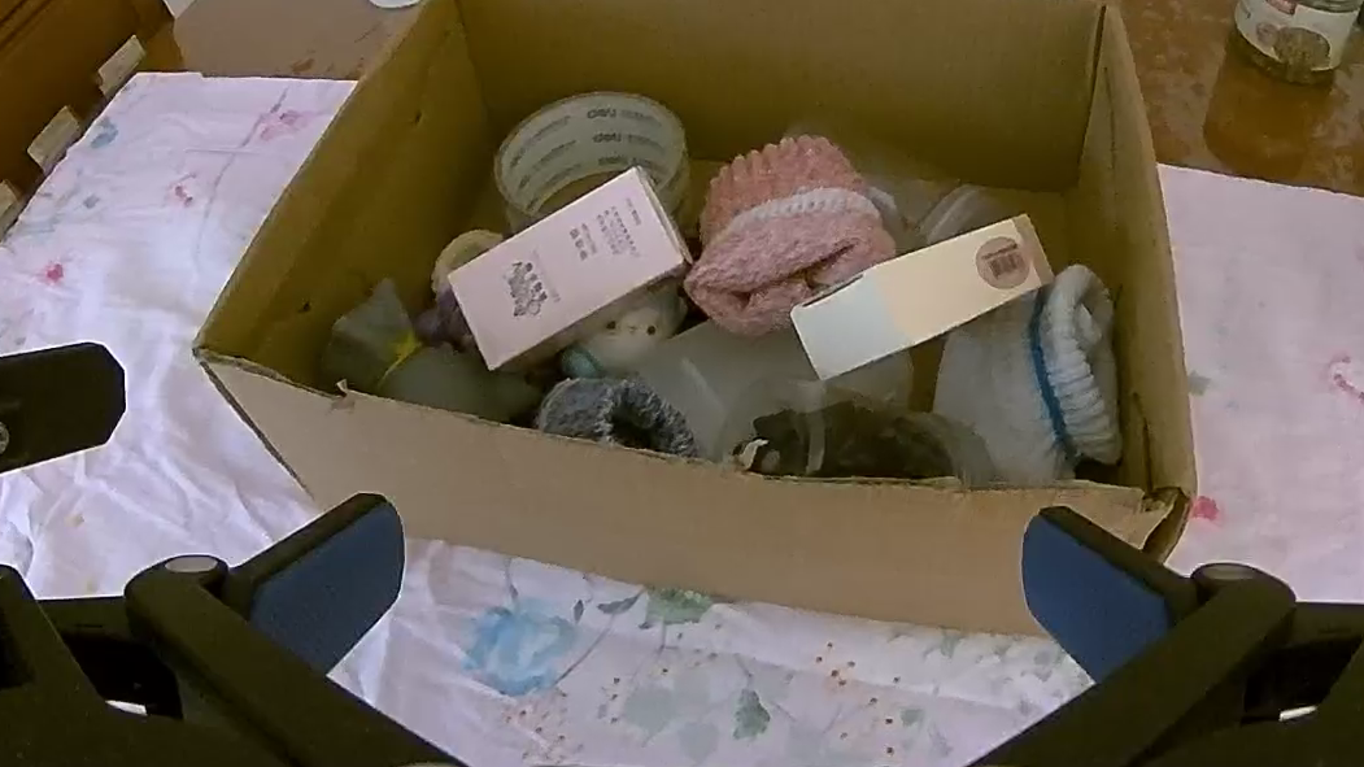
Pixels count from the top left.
1. If the white box at pixel (925,292) were pushed a little toward the right edge of the frame, would it get farther from the centre?
yes
2. In a depth map coloured red for near and blue for far, would the white sock at pixel (1049,383) be redder than the tape roll?
yes
3. Is the white box at pixel (925,292) neither left of the centre nor in the exact middle of the photo?
yes
4. With pixel x growing to the right, is the x of the white sock at pixel (1049,383) minus the x of the tape roll negative or positive?
positive
